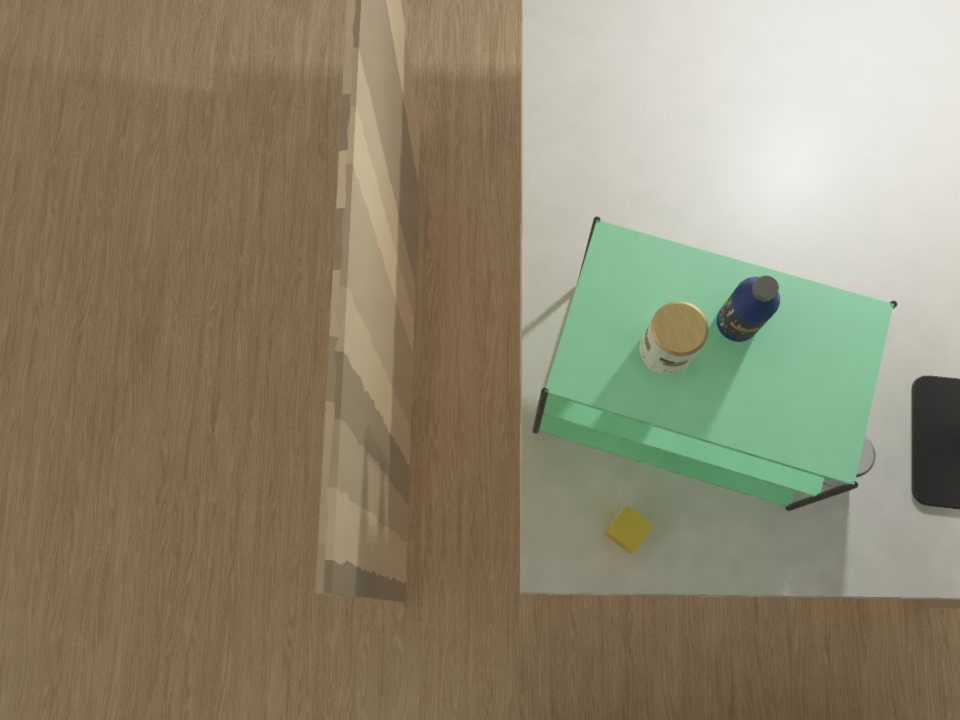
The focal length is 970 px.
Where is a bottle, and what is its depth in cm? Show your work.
Position in the image: (748, 308)
Endpoints: (731, 294), (766, 320)
Size in pixels = sqrt((766 - 731)^2 + (320 - 294)^2) = 44 px
Real size: about 5.6 cm
Depth = focal length * real size / size in pixels = 970 * 5.6 / 44 = 123.5 cm
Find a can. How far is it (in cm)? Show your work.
Position in the image: (673, 337)
Endpoints: (650, 322), (696, 353)
Size in pixels = sqrt((696 - 650)^2 + (353 - 322)^2) = 55 px
Real size: about 7.0 cm
Depth = focal length * real size / size in pixels = 970 * 7.0 / 55 = 123.5 cm
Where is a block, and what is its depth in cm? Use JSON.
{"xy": [628, 529], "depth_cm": 153.7}
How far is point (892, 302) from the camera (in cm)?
136.8
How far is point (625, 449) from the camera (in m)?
1.608
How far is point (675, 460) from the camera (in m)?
1.603
